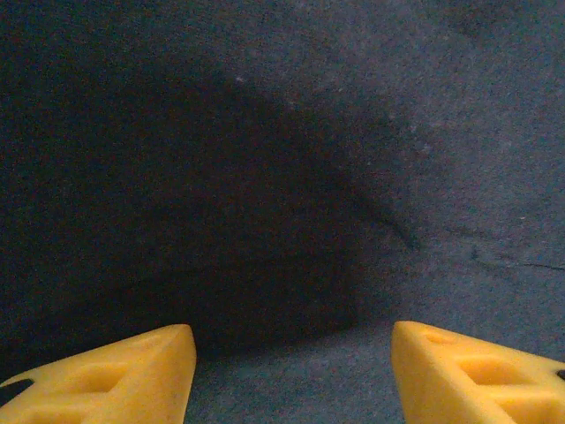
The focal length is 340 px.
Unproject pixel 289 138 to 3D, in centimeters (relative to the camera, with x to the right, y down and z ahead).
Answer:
(0.1, -2.1, 9.6)

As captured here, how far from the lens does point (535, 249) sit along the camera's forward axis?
5.02 inches

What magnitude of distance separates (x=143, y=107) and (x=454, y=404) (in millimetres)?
92

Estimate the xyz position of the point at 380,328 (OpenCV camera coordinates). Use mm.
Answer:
(32, 39, 115)

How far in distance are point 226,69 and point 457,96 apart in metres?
0.073

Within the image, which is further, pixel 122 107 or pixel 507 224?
pixel 507 224

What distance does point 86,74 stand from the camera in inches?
3.16

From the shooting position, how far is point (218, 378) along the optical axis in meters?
0.102

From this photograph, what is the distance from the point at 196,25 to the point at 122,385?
8.2 cm

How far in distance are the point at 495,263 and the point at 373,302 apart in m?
0.050

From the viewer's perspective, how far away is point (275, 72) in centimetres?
9.2

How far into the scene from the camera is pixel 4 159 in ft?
0.258

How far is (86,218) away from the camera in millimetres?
85

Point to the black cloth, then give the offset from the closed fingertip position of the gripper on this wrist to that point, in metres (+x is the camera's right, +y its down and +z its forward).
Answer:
[291,177], offset (0.000, -0.044, 0.005)

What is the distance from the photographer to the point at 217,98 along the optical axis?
3.52 inches

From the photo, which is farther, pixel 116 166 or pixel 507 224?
pixel 507 224

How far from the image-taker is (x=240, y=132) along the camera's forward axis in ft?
0.303
